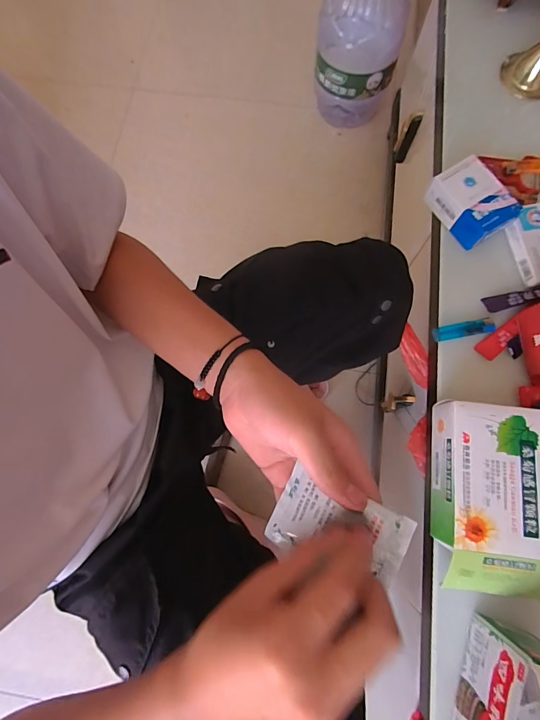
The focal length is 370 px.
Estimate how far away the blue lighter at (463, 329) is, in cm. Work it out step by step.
Edges: (432, 335), (495, 324)
Actual size ≈ 8.4 cm
Apparent size = √((495 - 432)² + (335 - 324)²) = 64 px
Distance from the camera = focal length × actual size / apparent size = 370 × 8.4 / 64 = 48.6 cm
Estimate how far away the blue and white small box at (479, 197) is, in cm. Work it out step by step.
Edges: (448, 169), (492, 233)
Actual size ≈ 10.6 cm
Apparent size = √((492 - 448)² + (233 - 169)²) = 78 px
Distance from the camera = focal length × actual size / apparent size = 370 × 10.6 / 78 = 50.3 cm
